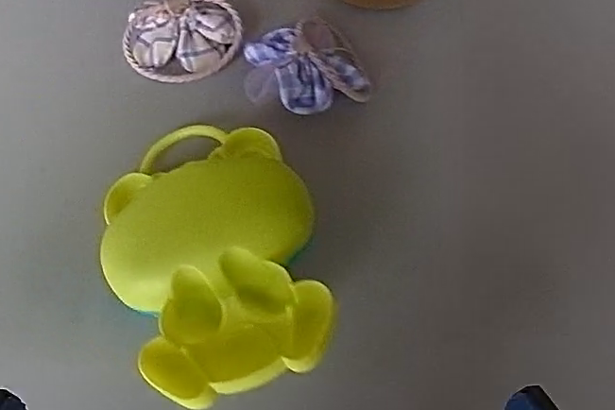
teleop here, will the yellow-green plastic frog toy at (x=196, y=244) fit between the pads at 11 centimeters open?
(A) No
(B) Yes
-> (B)
